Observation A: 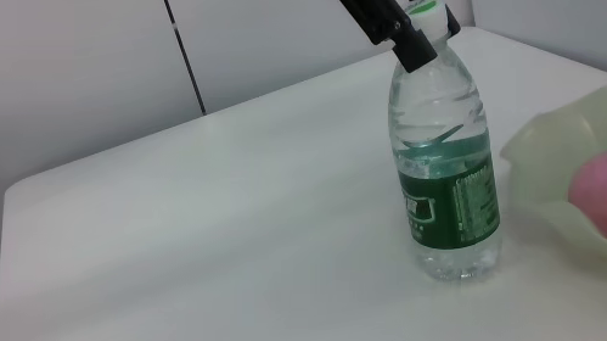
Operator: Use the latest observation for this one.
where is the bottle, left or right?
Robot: right
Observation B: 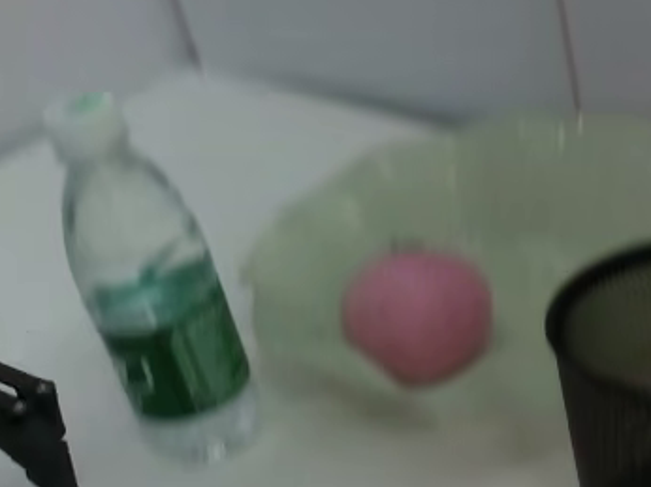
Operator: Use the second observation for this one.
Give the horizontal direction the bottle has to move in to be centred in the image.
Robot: right
